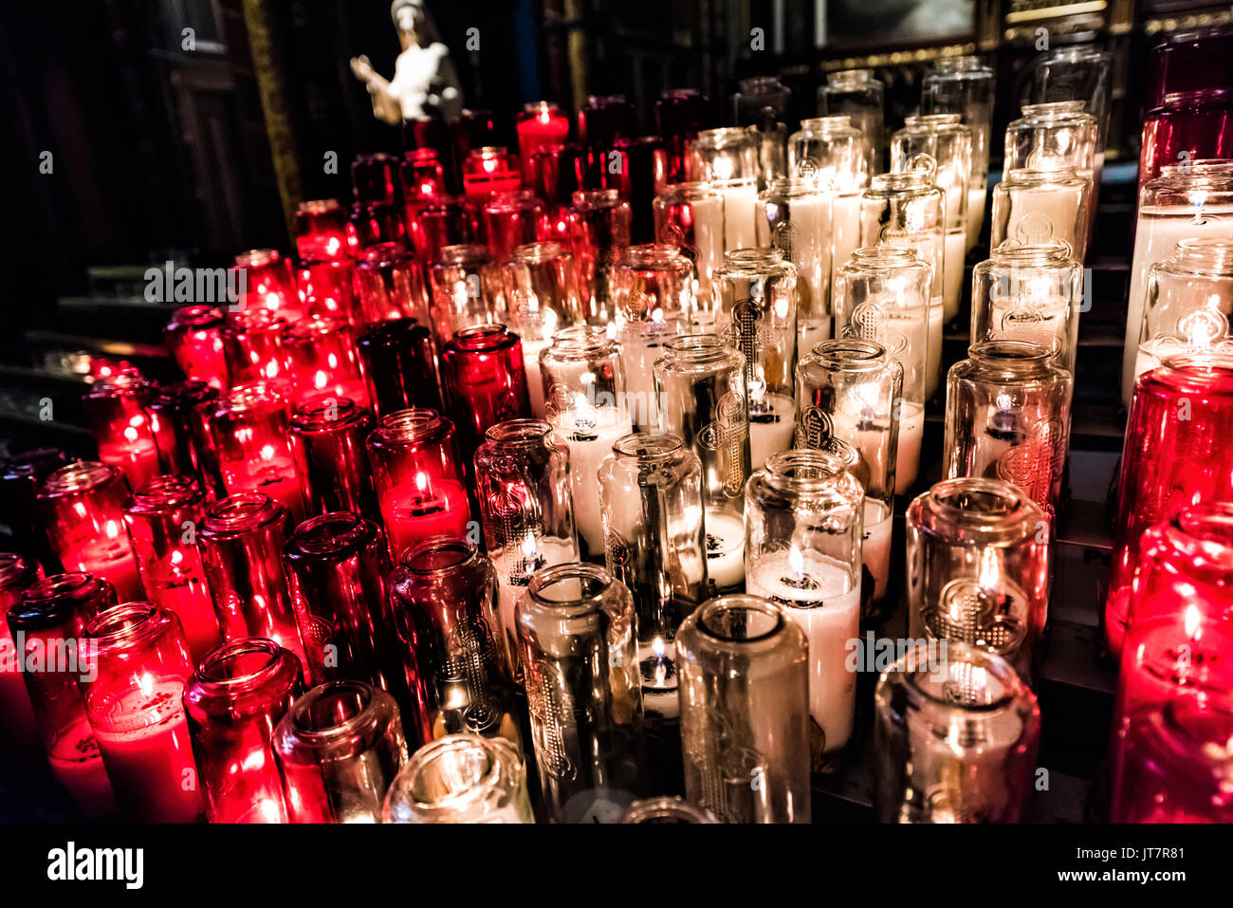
Prompt: Give me the width of the red candle glowing located at (143,713), please.
Response: 0.055m

Prompt: depth from camera for the red glass candle jar located at (58,682)
Response: 0.666m

Prompt: What is the depth value of the tall glass votive jar located at (812,574)?
Response: 0.565m

Prompt: Looking at the picture, what's the actual width of the tall glass votive jar located at (812,574)?
Response: 0.064m

Prompt: How far do you reckon the white candle wax located at (820,625) is from the red glass candle jar located at (58,682)?
Response: 0.487m

Prompt: Compute the depth of the red candle glowing located at (143,713) in camera coordinates.
Response: 0.609m

